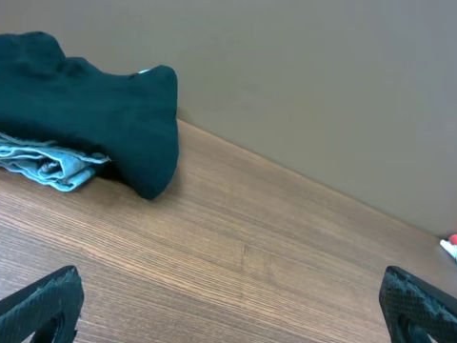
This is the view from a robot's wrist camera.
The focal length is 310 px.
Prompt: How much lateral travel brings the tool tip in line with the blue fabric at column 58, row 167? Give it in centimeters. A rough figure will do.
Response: left 19 centimeters

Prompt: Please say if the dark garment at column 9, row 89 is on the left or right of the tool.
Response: left

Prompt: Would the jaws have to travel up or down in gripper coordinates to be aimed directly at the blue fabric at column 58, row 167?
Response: down

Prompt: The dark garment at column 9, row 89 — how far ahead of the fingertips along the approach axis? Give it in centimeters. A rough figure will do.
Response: 25 centimeters

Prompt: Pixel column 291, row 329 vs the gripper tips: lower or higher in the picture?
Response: lower

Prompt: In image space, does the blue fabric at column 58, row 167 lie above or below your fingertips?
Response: above

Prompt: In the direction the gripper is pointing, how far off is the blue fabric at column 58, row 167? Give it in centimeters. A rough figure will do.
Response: 23 centimeters

